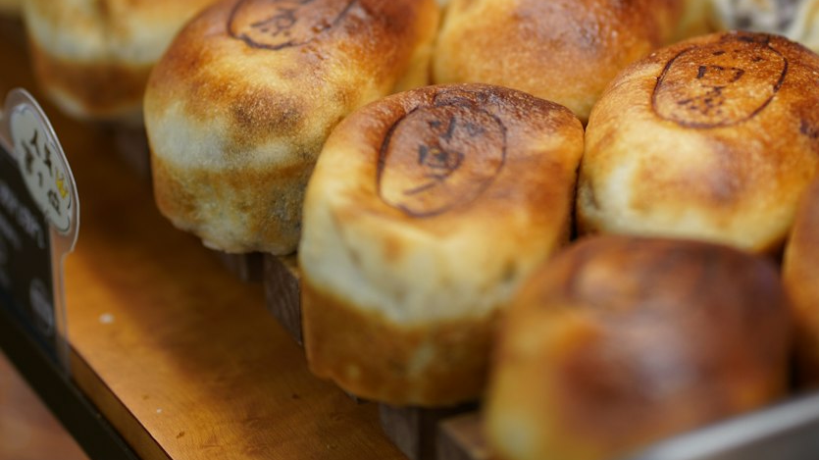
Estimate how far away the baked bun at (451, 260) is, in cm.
91.7
